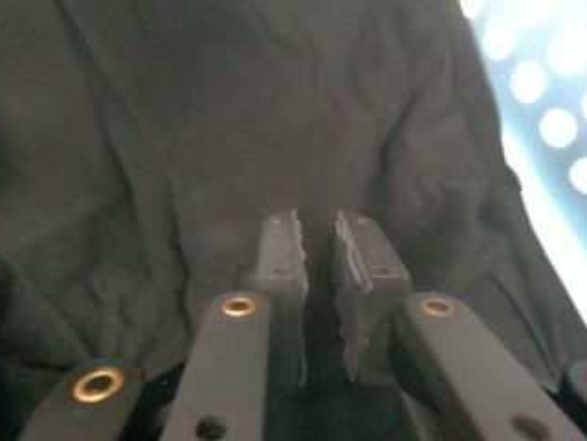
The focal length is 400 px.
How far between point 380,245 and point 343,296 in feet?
0.054

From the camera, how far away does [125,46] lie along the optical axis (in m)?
0.119

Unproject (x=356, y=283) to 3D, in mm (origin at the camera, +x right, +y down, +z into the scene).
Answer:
(13, 13, 84)

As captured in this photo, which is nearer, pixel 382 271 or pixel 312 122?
pixel 382 271

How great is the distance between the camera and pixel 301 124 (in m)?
0.129

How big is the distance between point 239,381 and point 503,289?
0.347 feet

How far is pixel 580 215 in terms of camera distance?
138mm

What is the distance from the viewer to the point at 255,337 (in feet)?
0.204

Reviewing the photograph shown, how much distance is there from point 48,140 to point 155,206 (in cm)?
3.7

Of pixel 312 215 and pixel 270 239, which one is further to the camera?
pixel 312 215

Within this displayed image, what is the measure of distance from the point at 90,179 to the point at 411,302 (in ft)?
0.337

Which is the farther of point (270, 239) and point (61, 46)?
point (61, 46)

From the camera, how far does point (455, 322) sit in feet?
0.217

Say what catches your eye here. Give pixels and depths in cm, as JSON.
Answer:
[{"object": "dark cloth", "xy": [162, 138], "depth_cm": 12.5}]

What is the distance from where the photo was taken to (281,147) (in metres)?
0.129

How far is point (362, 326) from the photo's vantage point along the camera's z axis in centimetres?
8.0

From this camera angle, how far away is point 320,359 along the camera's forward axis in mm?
119

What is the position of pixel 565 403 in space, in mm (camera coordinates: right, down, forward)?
(39, 26, 58)
